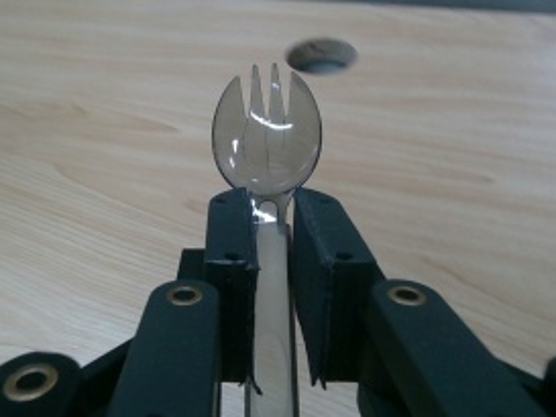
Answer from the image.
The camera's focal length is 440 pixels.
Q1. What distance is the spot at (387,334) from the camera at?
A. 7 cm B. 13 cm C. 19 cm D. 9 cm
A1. A

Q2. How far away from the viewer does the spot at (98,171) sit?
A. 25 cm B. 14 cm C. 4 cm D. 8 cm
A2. A

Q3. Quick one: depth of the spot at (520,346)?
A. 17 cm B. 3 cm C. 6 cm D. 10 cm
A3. A

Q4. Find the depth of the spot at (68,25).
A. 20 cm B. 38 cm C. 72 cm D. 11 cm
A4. B

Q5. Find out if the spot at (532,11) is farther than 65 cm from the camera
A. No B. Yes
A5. B

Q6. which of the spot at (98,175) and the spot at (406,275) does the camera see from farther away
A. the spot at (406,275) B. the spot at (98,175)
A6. B

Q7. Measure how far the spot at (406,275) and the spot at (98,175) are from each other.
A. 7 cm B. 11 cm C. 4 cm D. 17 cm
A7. D

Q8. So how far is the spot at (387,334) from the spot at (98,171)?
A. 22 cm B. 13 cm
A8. A

